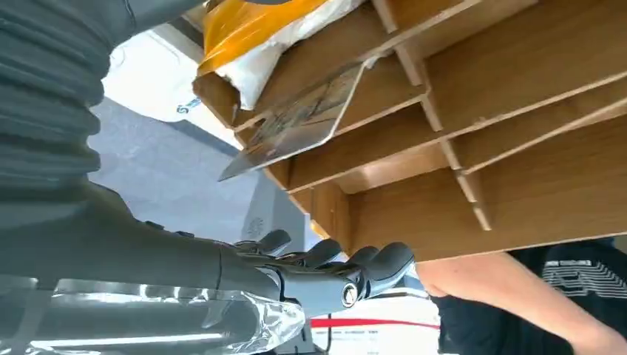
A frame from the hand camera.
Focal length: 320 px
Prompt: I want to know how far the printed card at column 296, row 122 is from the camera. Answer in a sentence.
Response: The printed card at column 296, row 122 is at a depth of 0.130 m.

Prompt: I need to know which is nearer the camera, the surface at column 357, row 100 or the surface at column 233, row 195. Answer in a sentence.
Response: Between the surface at column 233, row 195 and the surface at column 357, row 100, the nearer to the camera turns out to be the surface at column 357, row 100.

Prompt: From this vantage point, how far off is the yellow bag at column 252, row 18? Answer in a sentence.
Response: Measured from the camera, the yellow bag at column 252, row 18 is 0.147 m away.

